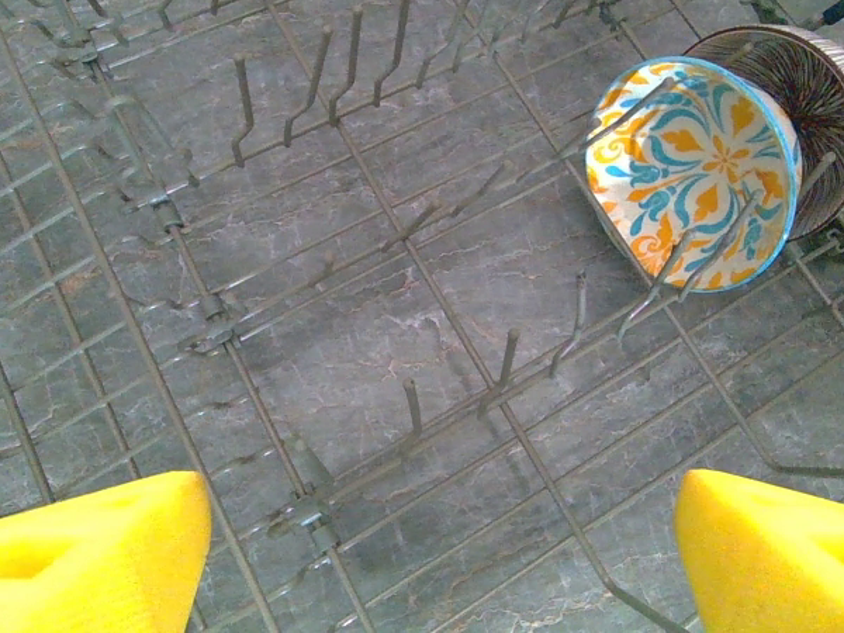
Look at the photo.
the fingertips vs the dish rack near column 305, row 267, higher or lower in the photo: lower
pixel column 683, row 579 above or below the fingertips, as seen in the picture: below
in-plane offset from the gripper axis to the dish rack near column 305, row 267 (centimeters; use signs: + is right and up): (-8.3, -6.1)
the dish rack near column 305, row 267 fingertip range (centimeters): 25.9
